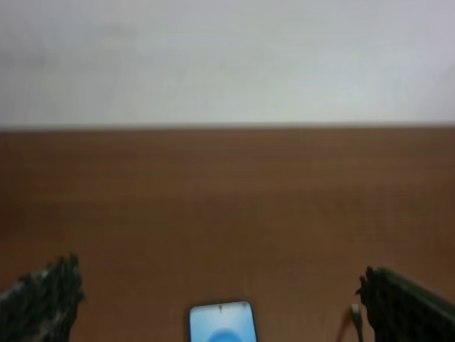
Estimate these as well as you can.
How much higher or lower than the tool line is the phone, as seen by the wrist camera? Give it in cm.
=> down 23.7
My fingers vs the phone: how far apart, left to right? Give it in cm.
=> left 0.6
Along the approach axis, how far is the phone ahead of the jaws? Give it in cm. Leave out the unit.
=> 16.8
